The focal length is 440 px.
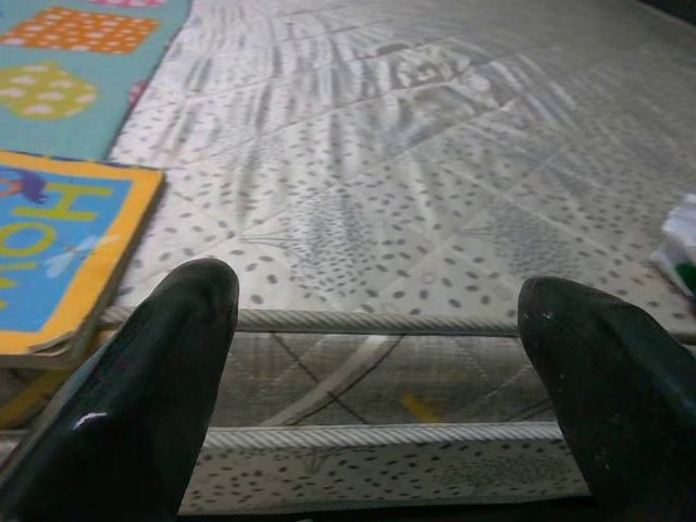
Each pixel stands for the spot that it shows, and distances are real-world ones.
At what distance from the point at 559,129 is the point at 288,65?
1.077ft

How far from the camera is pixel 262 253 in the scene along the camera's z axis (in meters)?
0.283

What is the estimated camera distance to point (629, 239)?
0.362 meters

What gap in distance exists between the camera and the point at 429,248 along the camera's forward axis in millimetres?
312

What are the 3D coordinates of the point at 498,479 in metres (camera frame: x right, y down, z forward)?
(0.112, 0.167, 0.340)

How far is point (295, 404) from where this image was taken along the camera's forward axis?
0.825 feet

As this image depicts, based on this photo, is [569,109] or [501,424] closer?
[501,424]

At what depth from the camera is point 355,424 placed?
0.266m

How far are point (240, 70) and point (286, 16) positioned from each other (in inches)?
9.55

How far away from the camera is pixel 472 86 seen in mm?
575

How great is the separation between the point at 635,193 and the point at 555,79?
0.307 metres

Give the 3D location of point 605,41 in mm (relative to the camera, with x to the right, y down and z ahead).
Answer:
(525, -462, 919)

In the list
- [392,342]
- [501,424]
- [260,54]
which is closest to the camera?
[392,342]

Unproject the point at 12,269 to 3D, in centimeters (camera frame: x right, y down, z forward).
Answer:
(-17.7, 0.3, 22.7)

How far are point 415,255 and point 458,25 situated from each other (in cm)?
67.7

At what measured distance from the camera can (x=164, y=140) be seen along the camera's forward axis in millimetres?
366

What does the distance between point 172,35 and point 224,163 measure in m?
0.304

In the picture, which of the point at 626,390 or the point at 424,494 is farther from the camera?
the point at 424,494

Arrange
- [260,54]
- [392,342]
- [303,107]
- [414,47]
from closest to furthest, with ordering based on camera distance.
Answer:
[392,342]
[303,107]
[260,54]
[414,47]

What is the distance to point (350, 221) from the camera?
322 millimetres

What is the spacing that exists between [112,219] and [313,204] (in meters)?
0.134

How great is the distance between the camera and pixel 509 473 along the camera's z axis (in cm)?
33.4
